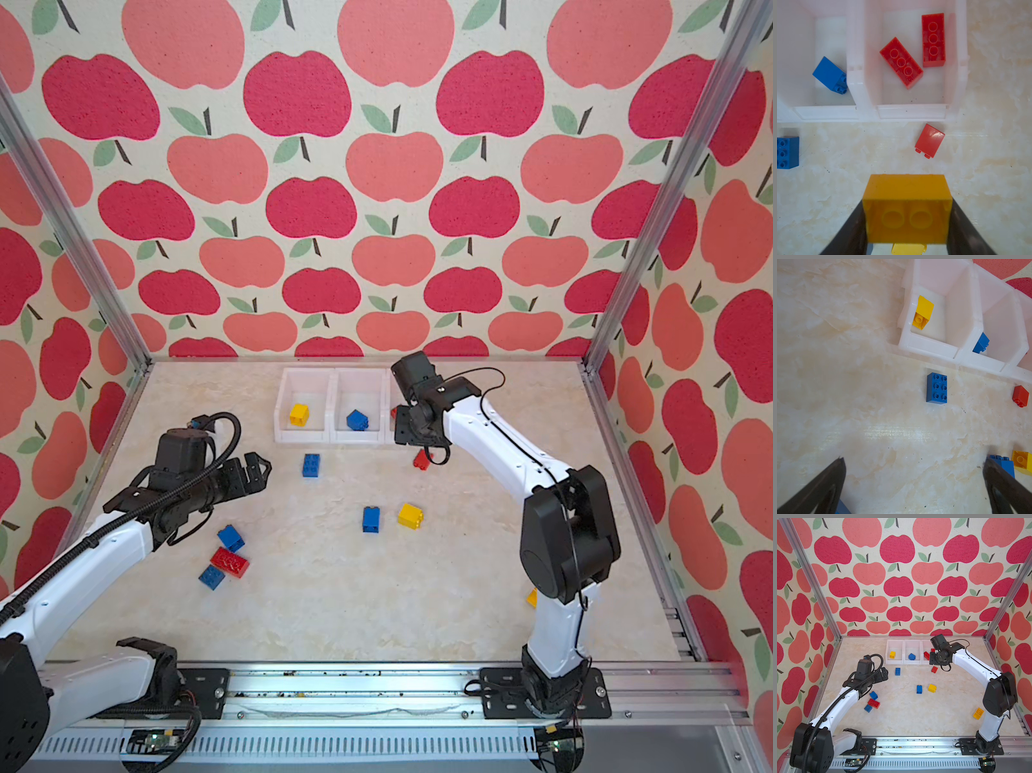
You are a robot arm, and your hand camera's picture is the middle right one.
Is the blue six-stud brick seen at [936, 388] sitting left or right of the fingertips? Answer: right
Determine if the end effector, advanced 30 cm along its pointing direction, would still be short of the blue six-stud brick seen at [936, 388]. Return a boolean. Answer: false
